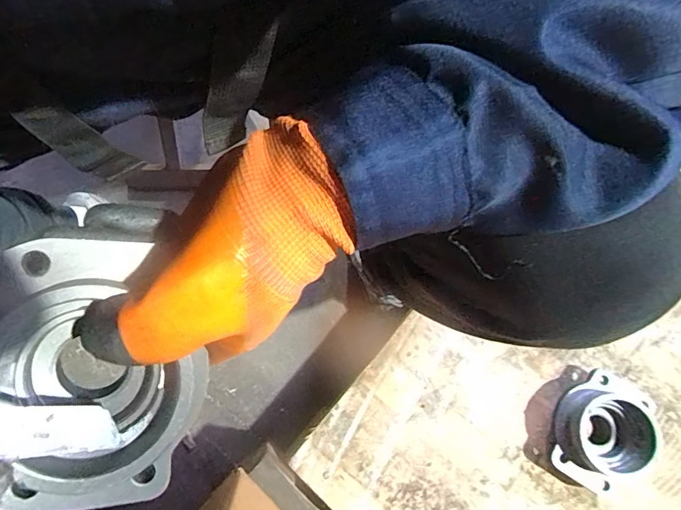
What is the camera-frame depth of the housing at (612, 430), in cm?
48.7
